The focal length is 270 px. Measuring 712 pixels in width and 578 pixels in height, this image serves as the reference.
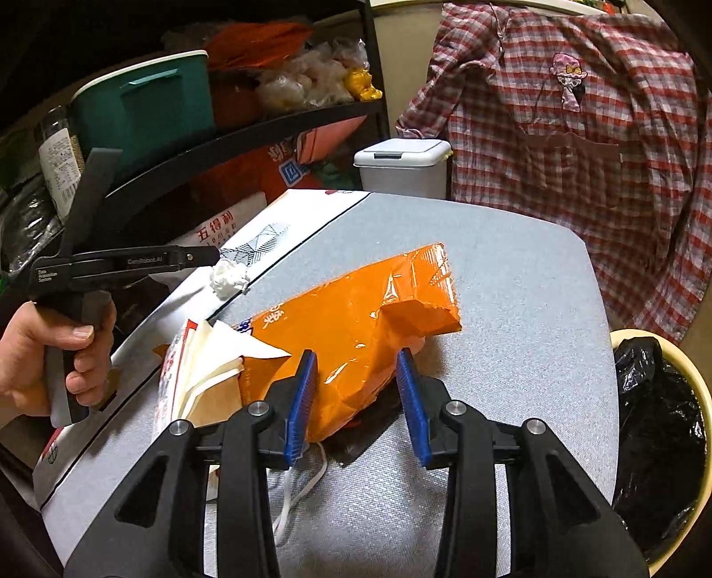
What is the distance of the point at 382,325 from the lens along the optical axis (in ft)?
0.405

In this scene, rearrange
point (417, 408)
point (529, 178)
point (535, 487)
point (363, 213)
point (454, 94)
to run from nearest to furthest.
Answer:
point (535, 487)
point (417, 408)
point (363, 213)
point (454, 94)
point (529, 178)

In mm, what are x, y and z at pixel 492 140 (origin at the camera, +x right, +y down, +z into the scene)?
(372, -414, 597)

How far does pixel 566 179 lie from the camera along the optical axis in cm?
49.7

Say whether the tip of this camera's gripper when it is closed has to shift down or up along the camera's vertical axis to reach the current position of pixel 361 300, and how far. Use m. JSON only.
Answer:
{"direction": "up", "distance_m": 0.032}

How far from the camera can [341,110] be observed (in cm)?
52.9

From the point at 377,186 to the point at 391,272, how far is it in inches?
19.57

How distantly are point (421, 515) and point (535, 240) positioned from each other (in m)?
0.318

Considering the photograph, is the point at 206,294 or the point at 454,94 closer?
the point at 206,294

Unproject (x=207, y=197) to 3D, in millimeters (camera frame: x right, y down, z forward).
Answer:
(-277, -177, 437)

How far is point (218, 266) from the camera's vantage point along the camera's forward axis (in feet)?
0.877

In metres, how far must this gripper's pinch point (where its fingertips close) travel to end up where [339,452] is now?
0.063

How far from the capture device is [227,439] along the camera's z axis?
0.062 metres

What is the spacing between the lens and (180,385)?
0.122 meters

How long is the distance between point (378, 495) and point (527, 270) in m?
0.248

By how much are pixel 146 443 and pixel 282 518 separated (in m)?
0.133

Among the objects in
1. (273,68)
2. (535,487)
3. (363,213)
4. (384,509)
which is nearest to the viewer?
(535,487)

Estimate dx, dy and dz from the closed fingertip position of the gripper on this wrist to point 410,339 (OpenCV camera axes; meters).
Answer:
(0.026, -0.013, 0.006)

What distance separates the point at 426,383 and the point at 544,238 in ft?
1.005

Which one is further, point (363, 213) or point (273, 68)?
point (273, 68)

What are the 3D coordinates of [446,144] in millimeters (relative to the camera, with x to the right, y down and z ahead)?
(237, -387, 615)

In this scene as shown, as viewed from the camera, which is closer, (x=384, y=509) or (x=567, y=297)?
(x=384, y=509)

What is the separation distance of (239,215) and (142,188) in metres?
0.212

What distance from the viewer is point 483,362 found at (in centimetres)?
17.8

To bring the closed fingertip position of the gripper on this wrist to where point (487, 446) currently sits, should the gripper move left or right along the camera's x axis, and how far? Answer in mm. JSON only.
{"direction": "right", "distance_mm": 35}

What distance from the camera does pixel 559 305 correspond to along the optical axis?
20.2 cm

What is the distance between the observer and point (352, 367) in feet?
0.398
